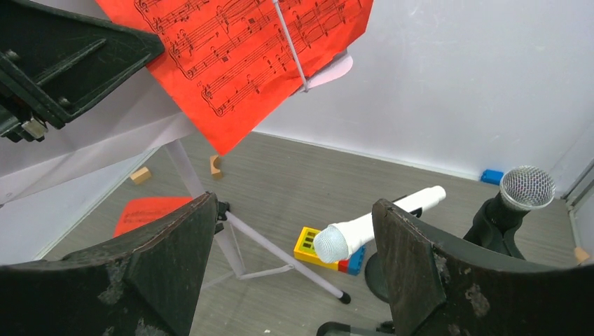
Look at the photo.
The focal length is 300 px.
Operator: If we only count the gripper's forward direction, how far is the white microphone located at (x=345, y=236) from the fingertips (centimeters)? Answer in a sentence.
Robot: The gripper's remaining advance to be level with the white microphone located at (x=345, y=236) is 9.7 centimeters.
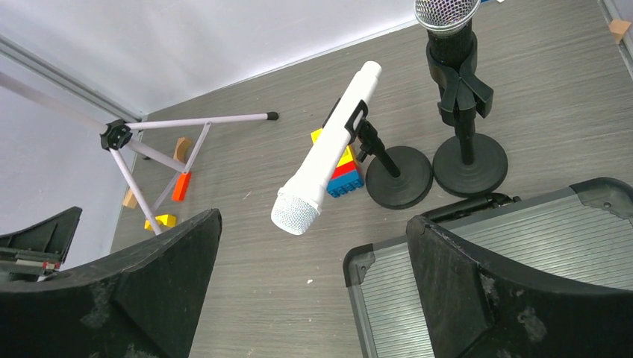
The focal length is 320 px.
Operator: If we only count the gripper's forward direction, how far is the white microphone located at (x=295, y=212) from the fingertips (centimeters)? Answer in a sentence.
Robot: The gripper's remaining advance to be level with the white microphone located at (x=295, y=212) is 9.5 centimeters.
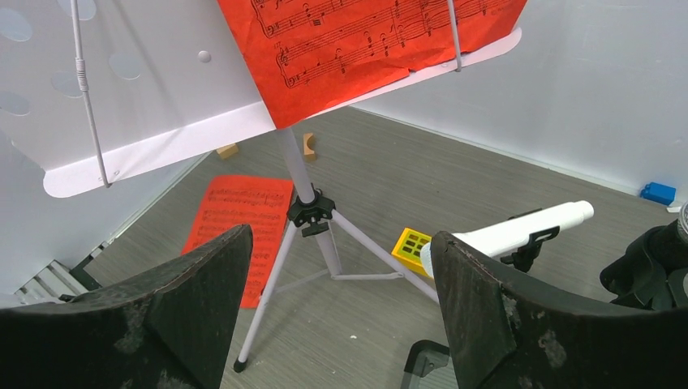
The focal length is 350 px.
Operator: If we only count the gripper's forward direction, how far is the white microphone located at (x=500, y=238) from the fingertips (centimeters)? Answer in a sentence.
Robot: The gripper's remaining advance to be level with the white microphone located at (x=500, y=238) is 13.4 centimeters.
